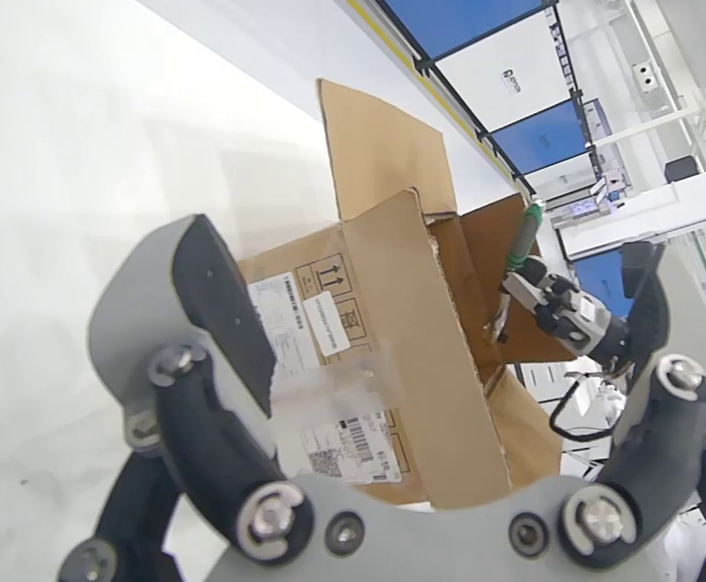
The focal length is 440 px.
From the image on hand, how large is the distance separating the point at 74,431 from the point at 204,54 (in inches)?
15.90

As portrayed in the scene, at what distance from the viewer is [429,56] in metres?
3.091

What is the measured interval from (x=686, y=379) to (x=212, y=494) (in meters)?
0.083

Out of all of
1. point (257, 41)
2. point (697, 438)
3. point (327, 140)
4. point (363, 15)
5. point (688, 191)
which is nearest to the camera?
point (697, 438)

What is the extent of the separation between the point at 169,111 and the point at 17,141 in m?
0.145

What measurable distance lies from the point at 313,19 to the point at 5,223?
2.198 metres

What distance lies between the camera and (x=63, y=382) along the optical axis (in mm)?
335

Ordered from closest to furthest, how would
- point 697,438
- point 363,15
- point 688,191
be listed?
1. point 697,438
2. point 363,15
3. point 688,191

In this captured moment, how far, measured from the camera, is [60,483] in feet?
1.056

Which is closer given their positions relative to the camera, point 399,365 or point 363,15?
point 399,365

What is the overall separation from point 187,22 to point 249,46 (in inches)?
11.07

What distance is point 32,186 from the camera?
0.342m

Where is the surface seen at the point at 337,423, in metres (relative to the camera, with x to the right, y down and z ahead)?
(-0.010, 0.100, 0.353)

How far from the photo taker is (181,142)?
455mm

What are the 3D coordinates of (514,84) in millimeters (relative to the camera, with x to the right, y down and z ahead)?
(1374, -1778, 3401)

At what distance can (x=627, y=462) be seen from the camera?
0.066 metres

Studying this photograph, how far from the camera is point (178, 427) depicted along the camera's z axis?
0.082 m

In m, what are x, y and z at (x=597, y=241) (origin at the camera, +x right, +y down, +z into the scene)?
(3.372, -0.649, 5.542)

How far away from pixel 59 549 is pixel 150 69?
39.7cm

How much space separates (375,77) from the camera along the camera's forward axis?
2.564 metres

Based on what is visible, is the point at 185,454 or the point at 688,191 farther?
the point at 688,191

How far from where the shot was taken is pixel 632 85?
5123 millimetres

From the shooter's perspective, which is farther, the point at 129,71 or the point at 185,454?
the point at 129,71
